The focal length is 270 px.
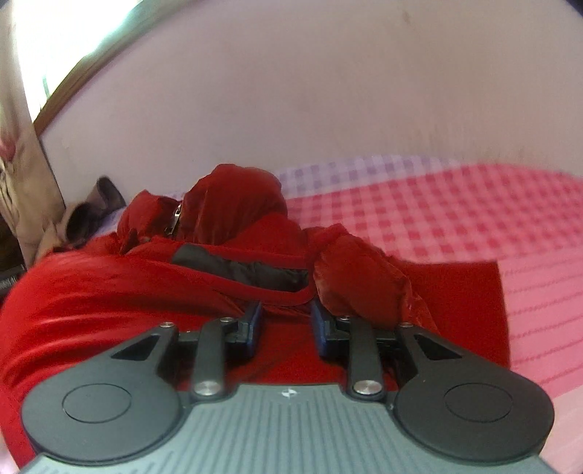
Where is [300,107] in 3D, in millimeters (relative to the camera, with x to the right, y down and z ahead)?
(21, -179, 334)

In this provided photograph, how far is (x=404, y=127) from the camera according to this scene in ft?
1.000

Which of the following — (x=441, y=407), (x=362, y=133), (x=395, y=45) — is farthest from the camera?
(x=362, y=133)

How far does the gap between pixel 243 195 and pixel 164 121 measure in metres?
0.293

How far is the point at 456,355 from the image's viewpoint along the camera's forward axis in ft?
0.201

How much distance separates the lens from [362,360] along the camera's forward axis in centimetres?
6.7

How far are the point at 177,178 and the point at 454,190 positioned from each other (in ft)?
1.486

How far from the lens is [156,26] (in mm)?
290

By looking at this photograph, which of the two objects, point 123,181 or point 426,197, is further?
point 123,181

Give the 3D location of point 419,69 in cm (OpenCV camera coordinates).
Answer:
(16.9, -21.4, 25.9)

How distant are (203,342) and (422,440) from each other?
65mm

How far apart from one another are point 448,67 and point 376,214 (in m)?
0.223

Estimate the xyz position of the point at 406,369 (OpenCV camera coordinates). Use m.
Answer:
(0.035, 0.037, 0.065)

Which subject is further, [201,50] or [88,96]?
[88,96]

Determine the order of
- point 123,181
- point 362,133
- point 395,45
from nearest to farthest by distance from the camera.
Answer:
point 395,45
point 362,133
point 123,181

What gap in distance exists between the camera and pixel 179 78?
34.3 centimetres

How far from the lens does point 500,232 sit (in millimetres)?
228

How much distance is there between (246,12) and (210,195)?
10.52 inches

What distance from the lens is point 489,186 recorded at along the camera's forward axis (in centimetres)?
26.9

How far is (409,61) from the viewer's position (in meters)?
0.257

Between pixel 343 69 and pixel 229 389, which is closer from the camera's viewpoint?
pixel 229 389

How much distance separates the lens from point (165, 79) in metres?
0.348

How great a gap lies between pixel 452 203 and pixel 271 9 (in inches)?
12.99
